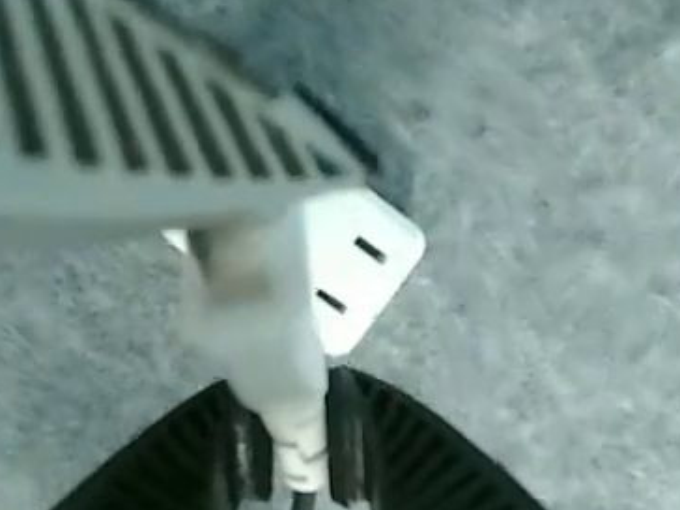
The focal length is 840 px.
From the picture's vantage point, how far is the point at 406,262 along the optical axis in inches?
6.74

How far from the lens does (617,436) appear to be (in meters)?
0.190

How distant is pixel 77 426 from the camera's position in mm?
185

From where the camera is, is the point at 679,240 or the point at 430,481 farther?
the point at 679,240

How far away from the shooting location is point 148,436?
110 mm

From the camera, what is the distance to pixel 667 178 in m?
0.176

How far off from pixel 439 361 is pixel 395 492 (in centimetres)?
8.1

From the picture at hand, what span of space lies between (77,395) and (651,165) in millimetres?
131

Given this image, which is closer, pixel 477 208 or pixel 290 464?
pixel 290 464

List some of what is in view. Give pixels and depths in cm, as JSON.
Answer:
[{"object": "white outlet socket", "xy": [352, 271], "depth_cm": 17.0}]

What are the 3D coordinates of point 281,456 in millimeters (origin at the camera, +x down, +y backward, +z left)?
(29, -123, 8)

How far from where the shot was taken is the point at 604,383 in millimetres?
187

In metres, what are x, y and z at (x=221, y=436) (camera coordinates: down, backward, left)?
(0.024, -0.113, 0.016)

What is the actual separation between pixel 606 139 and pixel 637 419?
0.210ft

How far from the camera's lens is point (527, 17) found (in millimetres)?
167

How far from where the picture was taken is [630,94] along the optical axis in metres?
0.171

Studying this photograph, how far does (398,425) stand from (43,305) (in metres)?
0.094
